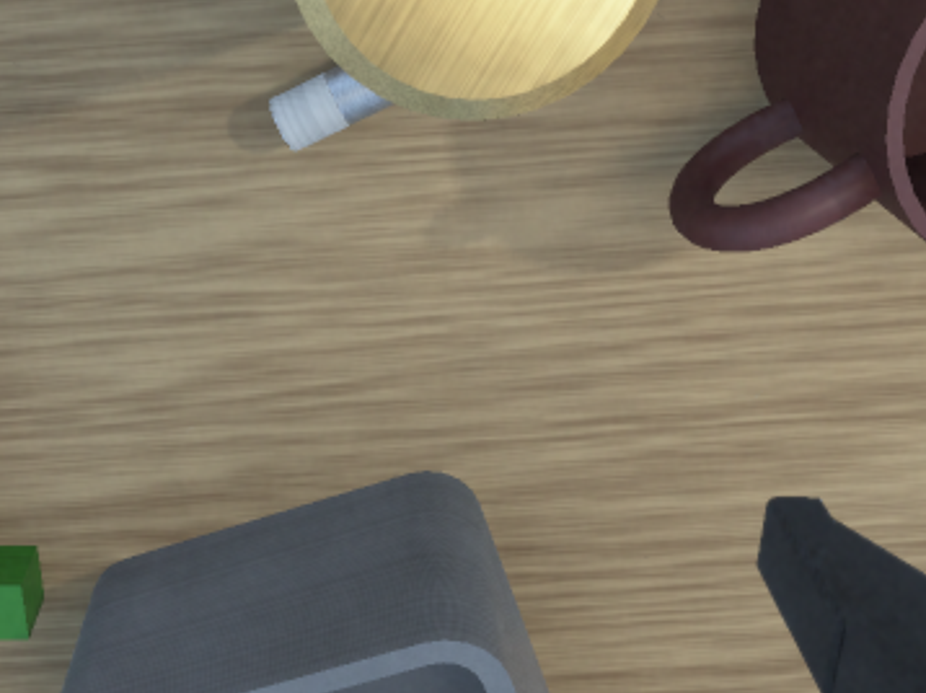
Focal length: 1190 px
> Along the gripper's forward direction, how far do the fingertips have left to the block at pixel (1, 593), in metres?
approx. 0.171 metres
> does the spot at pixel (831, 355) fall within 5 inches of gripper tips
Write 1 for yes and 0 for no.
0
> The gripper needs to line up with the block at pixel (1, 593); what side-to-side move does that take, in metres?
left 0.089 metres
